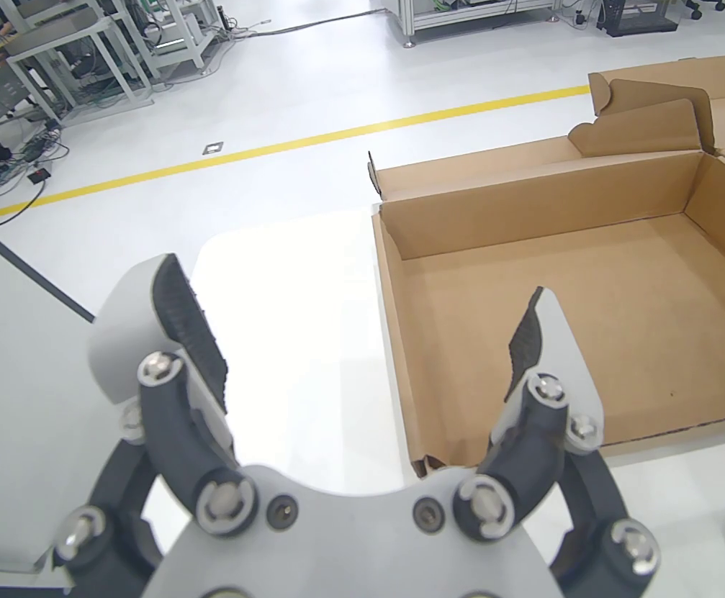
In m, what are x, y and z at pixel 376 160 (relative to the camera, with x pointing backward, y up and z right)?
(-1.754, 0.722, 0.073)

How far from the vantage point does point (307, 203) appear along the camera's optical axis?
64.77 inches

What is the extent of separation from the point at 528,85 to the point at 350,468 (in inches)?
94.93

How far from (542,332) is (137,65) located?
3990 millimetres

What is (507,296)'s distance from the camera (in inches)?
12.42

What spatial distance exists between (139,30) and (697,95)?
402.6cm

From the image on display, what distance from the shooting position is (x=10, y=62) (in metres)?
2.39

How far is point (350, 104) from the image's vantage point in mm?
2166

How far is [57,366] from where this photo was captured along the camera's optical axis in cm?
45.7

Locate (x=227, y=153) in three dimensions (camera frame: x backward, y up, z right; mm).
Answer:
(-2058, 907, -842)

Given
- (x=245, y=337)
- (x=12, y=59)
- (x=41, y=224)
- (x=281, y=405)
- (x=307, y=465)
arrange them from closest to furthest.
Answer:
(x=307, y=465), (x=281, y=405), (x=245, y=337), (x=41, y=224), (x=12, y=59)

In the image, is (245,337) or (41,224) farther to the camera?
(41,224)

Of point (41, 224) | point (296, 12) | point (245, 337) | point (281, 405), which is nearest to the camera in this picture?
point (281, 405)

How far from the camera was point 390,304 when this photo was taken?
25.0cm

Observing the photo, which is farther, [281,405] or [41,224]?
[41,224]

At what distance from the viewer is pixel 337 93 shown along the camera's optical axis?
7.487 feet

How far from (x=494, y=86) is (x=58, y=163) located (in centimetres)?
323.6

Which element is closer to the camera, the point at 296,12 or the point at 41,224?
the point at 41,224

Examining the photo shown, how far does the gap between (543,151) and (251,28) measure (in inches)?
172.74

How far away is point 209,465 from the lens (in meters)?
0.07

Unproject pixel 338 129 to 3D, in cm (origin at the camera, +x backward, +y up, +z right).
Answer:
(-199.7, 101.8, -14.2)

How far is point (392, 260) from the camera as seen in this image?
0.974ft

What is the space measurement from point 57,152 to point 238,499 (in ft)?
12.39
